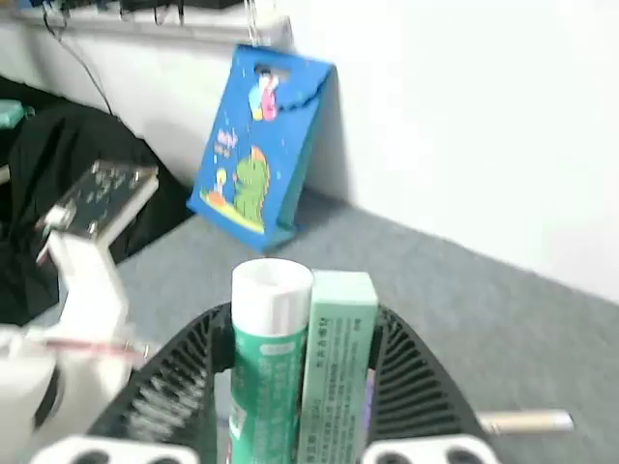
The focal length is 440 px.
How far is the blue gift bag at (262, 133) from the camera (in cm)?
62.5
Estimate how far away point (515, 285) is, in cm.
50.7
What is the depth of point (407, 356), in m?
0.106
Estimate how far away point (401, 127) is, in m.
0.545
